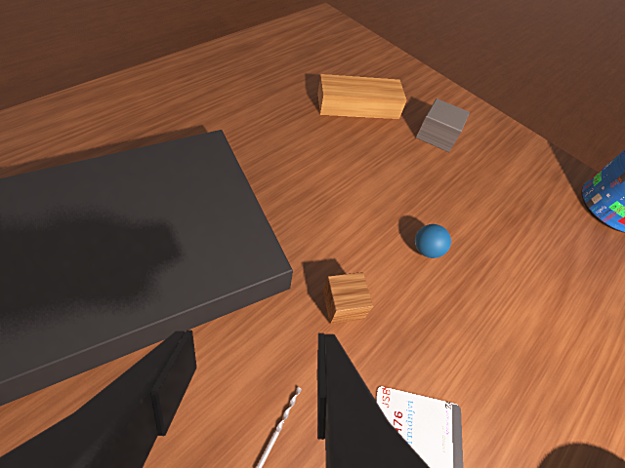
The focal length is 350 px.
Q: What distance is the ball near (433, 241) from the robot's fingertips? (in millimeters)
A: 188 millimeters.
Q: Distance the end effector must still advance to draw level with the block near (347, 297)? (in millimeters)
A: 109 millimeters.
Q: How far is pixel (197, 103) displaced sideways from the gripper fingers? (in millimeters)
A: Left by 100 millimeters.
Q: Find how much the block near (360, 97) is above or below the end effector axis, per the wrist camera. (in millimeters)
A: Up by 82 millimeters.
Q: Gripper needs to go left or right to reach the block near (360, 97)?
A: Right.
Q: Would lining up on pixel (619, 197) mean heading right?
A: Yes.
Q: How far in the gripper's pointing direction does pixel (296, 191) lie beyond the fingertips? (in millimeters)
A: 206 millimeters.
